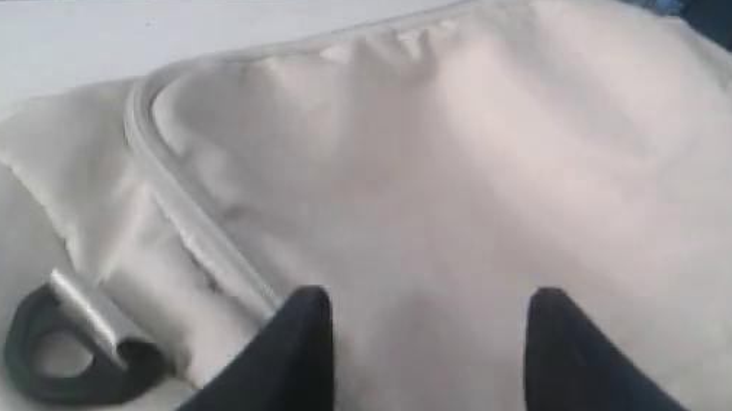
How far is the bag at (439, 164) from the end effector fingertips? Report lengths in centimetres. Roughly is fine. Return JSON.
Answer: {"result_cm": 24}
